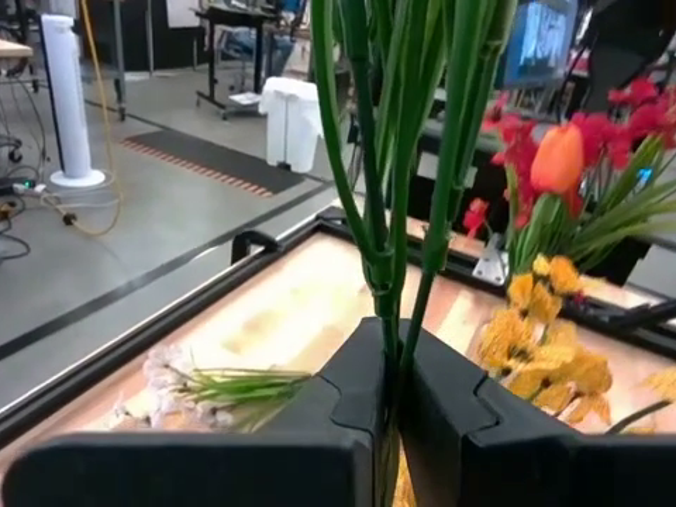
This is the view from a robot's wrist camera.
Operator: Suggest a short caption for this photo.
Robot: Gripper holding green stems in a workshop
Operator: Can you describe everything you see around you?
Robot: Dark gripper fingers are closed around a bunch of green stems above a light wooden surface with a black frame. White and yellow artificial-looking flowers lie on the surface, with red flowers and an orange tulip off to the right. Behind it is a grey-floored workspace with a white tower-shaped device, a white bin, a dark floor mat and some desks.
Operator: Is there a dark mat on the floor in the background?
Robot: Yes, with a striped edge.
Operator: What's the camera's distance to point (304, 130)? [m] Digits only.
Robot: 3.22
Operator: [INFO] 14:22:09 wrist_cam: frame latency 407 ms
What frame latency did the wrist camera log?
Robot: The wrist camera logged a frame latency of 407 ms.
Operator: In this image, is point (72, 86) over 5 metres away from the camera? (Y/N)
Robot: N
Operator: Is point (214, 113) or is the point at (196, 387) the farther one from the camera?
Robot: point (214, 113)
Operator: distance camera point (141, 130)
[m] Digits only.
Robot: 3.71
